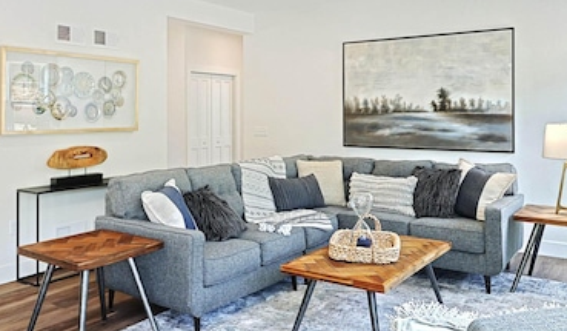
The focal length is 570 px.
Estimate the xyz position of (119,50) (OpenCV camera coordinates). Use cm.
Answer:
(-154, -107, 533)

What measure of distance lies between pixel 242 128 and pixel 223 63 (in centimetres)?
110

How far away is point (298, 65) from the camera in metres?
6.98

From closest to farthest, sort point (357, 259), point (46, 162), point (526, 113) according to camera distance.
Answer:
point (357, 259) < point (46, 162) < point (526, 113)

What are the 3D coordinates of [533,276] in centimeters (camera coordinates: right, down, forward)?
(207, 92, 476)

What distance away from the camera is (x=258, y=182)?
191 inches

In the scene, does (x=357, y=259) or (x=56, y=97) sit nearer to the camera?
(x=357, y=259)

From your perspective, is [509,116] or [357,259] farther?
[509,116]

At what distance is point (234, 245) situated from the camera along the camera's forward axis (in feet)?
12.1

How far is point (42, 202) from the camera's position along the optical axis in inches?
185

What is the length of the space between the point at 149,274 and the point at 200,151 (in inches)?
175

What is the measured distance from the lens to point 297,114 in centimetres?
702

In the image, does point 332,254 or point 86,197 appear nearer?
point 332,254

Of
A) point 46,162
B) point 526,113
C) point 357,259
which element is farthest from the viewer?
point 526,113

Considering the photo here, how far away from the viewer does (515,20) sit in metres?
5.61

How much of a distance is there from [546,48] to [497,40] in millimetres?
443

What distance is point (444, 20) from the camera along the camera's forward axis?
595cm

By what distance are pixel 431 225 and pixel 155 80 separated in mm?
3049

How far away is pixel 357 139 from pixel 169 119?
2461mm

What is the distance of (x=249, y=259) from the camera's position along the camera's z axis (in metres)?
3.68

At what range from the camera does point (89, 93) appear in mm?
5044

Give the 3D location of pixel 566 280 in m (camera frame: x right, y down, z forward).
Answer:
(2.26, 0.93, 4.62)

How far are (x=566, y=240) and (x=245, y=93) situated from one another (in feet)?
13.4
